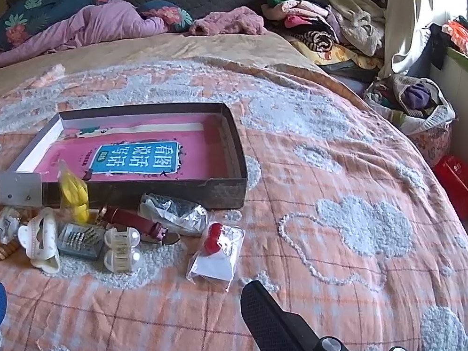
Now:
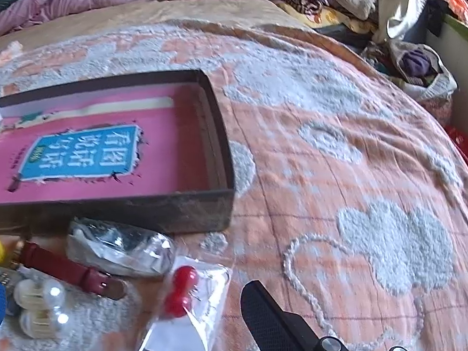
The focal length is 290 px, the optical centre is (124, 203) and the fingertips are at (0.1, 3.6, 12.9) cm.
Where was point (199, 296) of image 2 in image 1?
[226, 241]
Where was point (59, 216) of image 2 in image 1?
[127, 195]
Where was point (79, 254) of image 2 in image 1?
[147, 215]
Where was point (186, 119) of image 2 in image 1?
[212, 139]
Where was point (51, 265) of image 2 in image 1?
[129, 220]
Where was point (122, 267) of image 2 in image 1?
[175, 225]
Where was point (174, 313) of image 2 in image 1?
[211, 250]
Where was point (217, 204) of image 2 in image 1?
[236, 188]
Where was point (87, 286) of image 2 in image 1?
[154, 235]
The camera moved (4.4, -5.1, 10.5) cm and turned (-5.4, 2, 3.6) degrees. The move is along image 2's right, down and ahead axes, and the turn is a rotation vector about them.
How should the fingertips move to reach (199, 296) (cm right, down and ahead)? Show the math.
Match in image 1: (226, 241)
Lens distortion: small
With the camera's turn undone = (226, 241) rotated by (5.4, -2, -3.6) degrees = (215, 207)
Disparity in y = 207 - 296 = -89 px
Pixels from centre = 207 - 203 = 4 px
Depth = (focal length * move down - pixels from centre * move ahead) / disparity = (290 * (-5.1) - 4 * 10.5) / (-89) = (-1479 - 42) / (-89) = -1521 / (-89) = 17.1 cm
Right of the camera ~ 4.7 cm
Down from the camera ~ 5.9 cm
Offset = (right, down, depth) - fingertips = (4.7, 5.9, 17.1) - (0.1, 3.6, 12.9) = (4.6, 2.3, 4.2) cm
If I closed now, would that point be between the fingertips? no
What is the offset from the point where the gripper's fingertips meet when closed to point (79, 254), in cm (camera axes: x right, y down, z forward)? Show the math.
Match in image 1: (147, 215)
Lens distortion: small
With the camera's turn undone = (147, 215) rotated by (5.4, -2, -3.6) degrees = (137, 187)
Disparity in y = 187 - 254 = -67 px
Pixels from centre = 187 - 203 = -16 px
Depth = (focal length * move down - pixels from centre * move ahead) / disparity = (290 * (-5.1) - (-16) * 10.5) / (-67) = (-1479 - (-168)) / (-67) = -1311 / (-67) = 19.6 cm
Right of the camera = (x - centre x) * depth / focal length = (79 - 124) * 19.6 / 290 = -3.0 cm
Down from the camera = (y - centre y) * depth / focal length = (254 - 203) * 19.6 / 290 = 3.4 cm
Offset = (right, down, depth) - fingertips = (-3.0, 3.4, 19.6) - (0.1, 3.6, 12.9) = (-3.1, -0.2, 6.7) cm
If I closed now, would that point be between the fingertips? no
